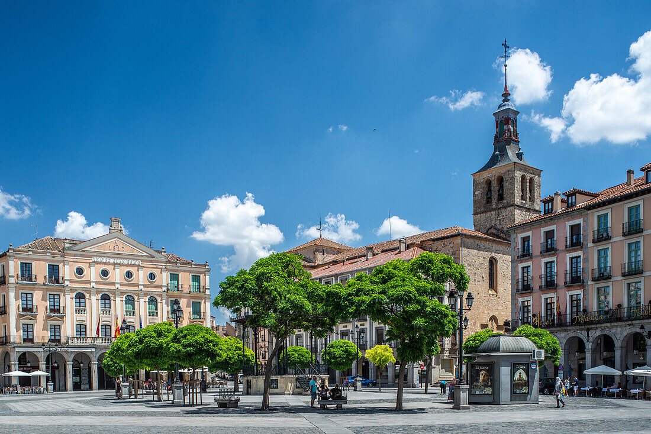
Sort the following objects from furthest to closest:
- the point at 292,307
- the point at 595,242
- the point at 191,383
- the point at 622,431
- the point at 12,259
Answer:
the point at 12,259
the point at 595,242
the point at 191,383
the point at 292,307
the point at 622,431

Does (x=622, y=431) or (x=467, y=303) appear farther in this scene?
(x=467, y=303)

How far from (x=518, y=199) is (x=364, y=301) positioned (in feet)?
155

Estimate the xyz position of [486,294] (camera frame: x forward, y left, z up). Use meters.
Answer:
(64.12, -15.02, -7.27)

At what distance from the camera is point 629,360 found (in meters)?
45.0

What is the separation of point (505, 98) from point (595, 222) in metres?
29.9

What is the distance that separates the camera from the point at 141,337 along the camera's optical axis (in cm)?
4078

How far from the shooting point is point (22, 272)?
6581 cm

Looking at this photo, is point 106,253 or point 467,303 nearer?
point 467,303

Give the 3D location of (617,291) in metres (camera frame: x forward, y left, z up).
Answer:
(45.81, -19.50, -5.00)

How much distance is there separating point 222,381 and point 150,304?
12.2 meters

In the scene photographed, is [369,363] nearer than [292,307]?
No

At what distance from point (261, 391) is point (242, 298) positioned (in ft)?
60.7

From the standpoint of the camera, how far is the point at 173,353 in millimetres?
33531

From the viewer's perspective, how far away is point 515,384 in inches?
1243

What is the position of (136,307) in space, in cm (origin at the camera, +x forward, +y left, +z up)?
(7188, 1981, -945)

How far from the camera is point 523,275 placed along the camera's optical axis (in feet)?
178

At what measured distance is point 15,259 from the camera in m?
65.4

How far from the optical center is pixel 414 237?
7306 cm

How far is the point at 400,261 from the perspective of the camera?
97.7 ft

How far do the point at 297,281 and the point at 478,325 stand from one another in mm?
36533

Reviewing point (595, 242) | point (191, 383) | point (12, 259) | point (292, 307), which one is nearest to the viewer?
point (292, 307)

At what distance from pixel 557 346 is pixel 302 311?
20380 mm
